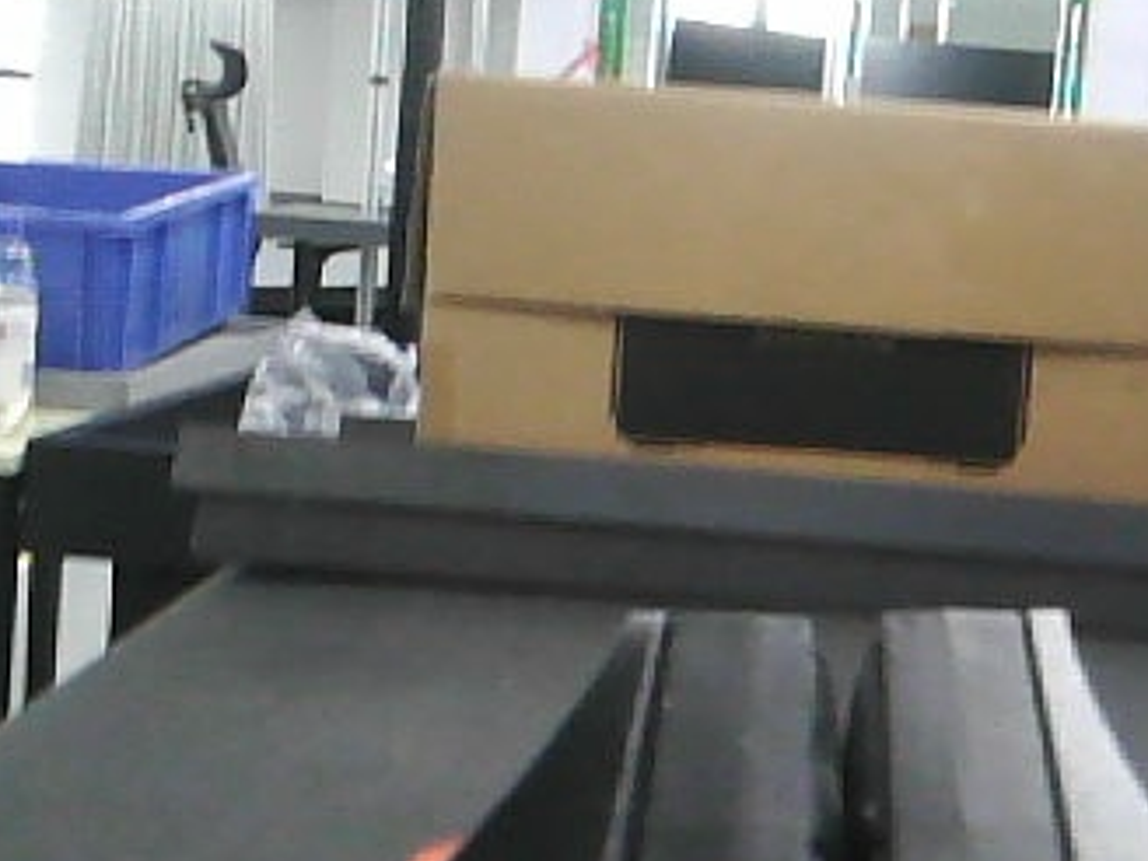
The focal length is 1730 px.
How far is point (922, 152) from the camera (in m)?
0.982
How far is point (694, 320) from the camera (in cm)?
99.9
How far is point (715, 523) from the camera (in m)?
0.977
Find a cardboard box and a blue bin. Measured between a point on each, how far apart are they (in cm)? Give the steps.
Cardboard box: at (967, 295), depth ≈ 98.9 cm
Blue bin: at (141, 250), depth ≈ 161.6 cm
Offset in the image plane ≈ 71.2 cm
Depth offset = 161.6 − 98.9 = 62.7 cm
Straight-line distance = √(offset in the image plane² + depth offset²) = √(71.2² + 62.7²) = 94.9 cm
